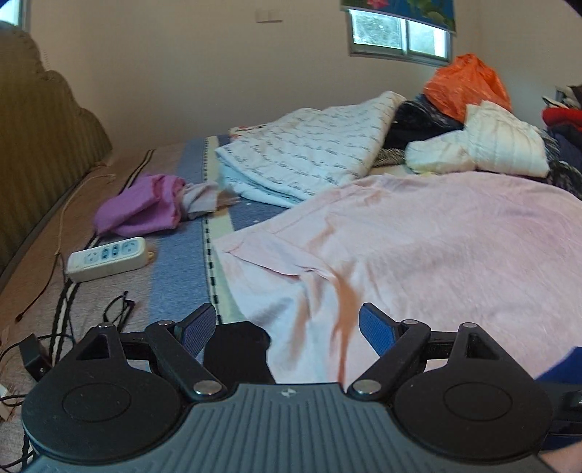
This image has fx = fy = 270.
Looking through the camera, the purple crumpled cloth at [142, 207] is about 496 mm away.
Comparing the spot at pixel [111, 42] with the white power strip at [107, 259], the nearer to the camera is the white power strip at [107, 259].
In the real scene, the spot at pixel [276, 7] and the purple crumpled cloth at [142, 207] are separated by 1710 mm, point to point.
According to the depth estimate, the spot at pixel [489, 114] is 622 mm from the camera.
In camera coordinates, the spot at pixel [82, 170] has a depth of 951 mm.
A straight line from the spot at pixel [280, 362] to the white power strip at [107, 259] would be 363 mm long.
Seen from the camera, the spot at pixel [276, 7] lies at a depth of 1309 mm.
